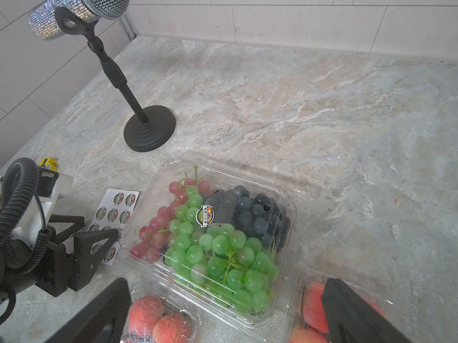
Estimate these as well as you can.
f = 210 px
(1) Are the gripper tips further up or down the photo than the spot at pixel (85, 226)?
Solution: The gripper tips are further down in the photo.
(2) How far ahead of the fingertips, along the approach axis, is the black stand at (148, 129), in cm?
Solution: Around 36.3cm to go.
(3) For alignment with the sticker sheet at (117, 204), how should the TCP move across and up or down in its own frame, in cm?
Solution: Shift 19.9cm left and 13.6cm down.
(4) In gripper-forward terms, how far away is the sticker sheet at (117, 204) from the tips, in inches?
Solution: Still 9.8in.
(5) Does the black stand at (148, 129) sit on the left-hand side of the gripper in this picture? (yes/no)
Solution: Yes
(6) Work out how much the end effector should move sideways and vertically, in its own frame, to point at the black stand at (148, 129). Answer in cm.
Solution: It's 16.5cm left and 3.9cm down.
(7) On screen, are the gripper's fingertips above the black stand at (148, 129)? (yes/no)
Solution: No.
